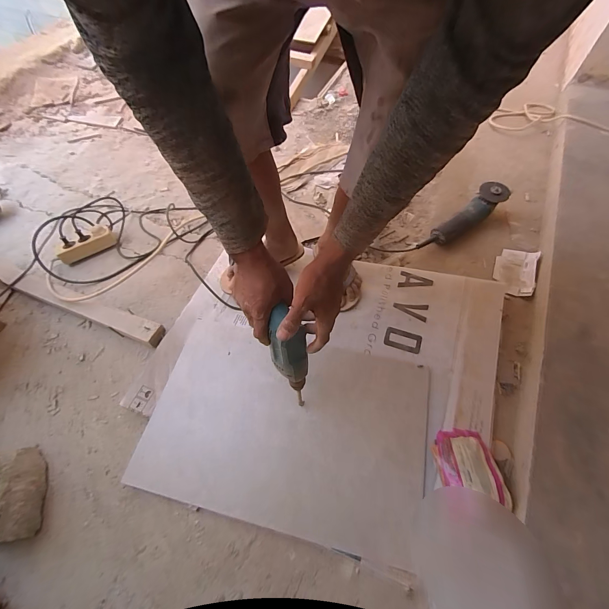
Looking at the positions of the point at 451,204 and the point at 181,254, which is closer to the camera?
the point at 181,254

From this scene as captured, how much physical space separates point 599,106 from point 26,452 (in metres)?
2.07

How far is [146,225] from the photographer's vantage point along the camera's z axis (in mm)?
1041

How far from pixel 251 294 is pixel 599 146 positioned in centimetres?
129.5

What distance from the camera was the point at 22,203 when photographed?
1077 mm

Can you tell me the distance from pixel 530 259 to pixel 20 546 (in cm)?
136.3

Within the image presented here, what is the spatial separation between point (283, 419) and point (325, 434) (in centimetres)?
9.6

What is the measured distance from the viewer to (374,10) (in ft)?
1.22

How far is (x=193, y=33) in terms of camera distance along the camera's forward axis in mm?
303

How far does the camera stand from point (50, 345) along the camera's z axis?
80.8cm

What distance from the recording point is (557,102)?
1188 millimetres

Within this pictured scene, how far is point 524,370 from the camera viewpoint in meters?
0.71

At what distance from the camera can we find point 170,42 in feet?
0.95

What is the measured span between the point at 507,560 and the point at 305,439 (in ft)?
1.26

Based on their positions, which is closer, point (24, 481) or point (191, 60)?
point (191, 60)

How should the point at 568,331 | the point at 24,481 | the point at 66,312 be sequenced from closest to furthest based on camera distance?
the point at 24,481 < the point at 568,331 < the point at 66,312

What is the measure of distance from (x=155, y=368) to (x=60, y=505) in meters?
0.32

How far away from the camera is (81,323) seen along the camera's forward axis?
0.84 metres

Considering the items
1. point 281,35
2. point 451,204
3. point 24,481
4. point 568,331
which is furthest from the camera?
point 451,204

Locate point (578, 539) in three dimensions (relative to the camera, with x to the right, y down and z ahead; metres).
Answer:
(0.450, 0.387, 0.507)

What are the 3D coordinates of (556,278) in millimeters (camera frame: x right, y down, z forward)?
(612, -63, 748)

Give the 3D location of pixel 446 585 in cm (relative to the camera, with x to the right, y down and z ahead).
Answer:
(23.9, 47.4, 52.0)

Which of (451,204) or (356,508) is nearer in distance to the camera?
(356,508)
